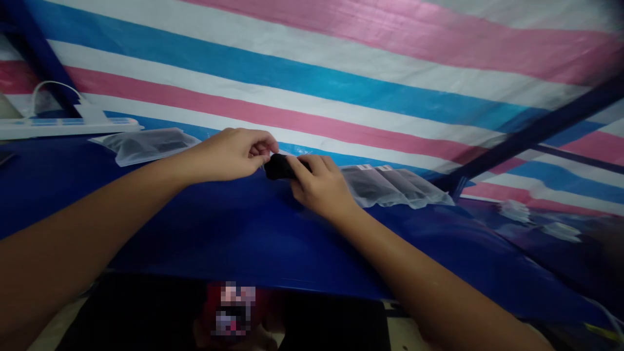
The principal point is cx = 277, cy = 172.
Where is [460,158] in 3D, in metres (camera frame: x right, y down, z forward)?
(0.545, -0.056, 0.455)

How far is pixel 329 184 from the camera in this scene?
215mm

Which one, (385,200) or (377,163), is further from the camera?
(377,163)

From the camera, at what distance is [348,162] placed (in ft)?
1.730

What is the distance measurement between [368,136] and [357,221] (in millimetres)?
372

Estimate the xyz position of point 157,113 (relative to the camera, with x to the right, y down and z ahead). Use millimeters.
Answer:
(-314, -205, 401)

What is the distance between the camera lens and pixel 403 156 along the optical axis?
0.486 meters

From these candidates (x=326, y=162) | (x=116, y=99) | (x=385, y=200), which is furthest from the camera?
(x=116, y=99)

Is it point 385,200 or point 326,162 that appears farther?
point 385,200

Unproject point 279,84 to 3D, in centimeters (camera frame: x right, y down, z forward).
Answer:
(0.5, -28.3, 37.2)

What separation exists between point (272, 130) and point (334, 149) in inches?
8.41

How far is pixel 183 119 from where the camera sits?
416mm

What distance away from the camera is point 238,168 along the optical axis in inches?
6.94

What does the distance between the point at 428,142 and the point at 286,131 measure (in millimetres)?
414

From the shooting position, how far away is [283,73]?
0.350 metres

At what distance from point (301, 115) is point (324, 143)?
0.430ft

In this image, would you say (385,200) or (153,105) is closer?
(385,200)

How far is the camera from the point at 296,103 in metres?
0.401

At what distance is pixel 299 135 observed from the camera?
0.471 meters

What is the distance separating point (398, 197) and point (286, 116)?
0.384 metres

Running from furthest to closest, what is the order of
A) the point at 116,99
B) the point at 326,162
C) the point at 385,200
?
the point at 116,99
the point at 385,200
the point at 326,162

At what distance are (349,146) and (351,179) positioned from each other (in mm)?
166

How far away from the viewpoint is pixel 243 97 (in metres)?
0.396
